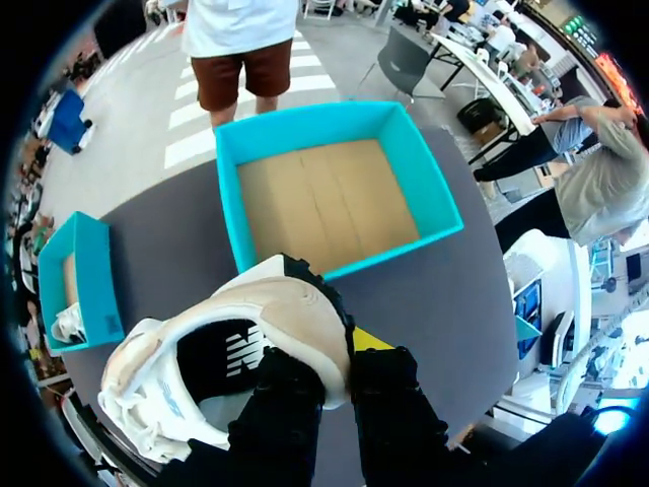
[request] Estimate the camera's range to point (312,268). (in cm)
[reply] about 41.0 centimetres
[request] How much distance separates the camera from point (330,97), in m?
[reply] about 1.435 metres
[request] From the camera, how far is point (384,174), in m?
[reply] about 0.481 metres
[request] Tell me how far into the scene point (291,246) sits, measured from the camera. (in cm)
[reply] about 40.9 centimetres
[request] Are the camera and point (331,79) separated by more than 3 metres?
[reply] no
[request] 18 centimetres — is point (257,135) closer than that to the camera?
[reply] no
